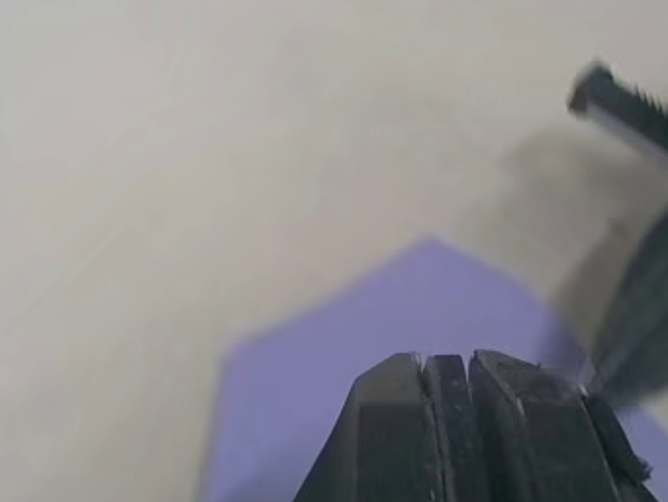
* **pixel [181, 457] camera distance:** 0.149 metres.
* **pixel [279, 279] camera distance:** 0.182 metres.
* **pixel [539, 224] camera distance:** 0.221 metres.
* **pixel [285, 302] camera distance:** 0.178 metres.
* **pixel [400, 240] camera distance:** 0.202 metres.
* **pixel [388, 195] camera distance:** 0.212 metres.
